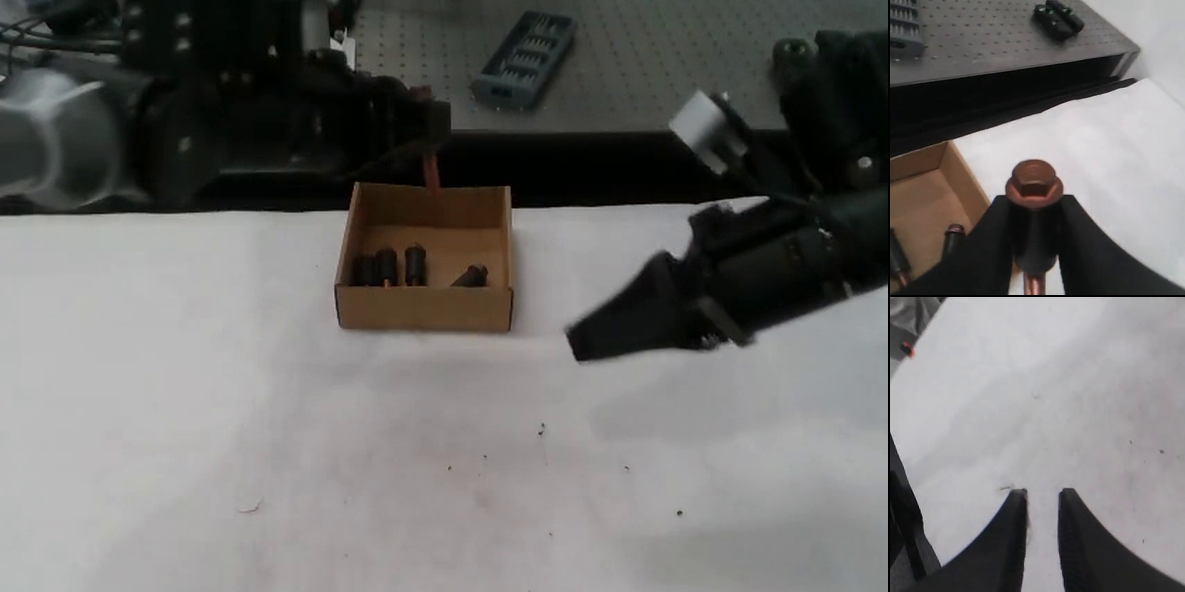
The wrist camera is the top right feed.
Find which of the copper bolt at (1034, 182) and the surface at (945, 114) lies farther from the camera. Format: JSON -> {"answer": "surface at (945, 114)"}
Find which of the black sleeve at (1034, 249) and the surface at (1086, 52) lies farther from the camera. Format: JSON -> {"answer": "surface at (1086, 52)"}
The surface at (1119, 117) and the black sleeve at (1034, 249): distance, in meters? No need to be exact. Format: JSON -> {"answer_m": 0.60}
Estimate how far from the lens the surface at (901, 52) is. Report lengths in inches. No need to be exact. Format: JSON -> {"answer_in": 17}
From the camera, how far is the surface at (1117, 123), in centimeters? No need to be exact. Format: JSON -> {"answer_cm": 65}
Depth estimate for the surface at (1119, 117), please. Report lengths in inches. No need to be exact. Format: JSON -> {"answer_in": 26}
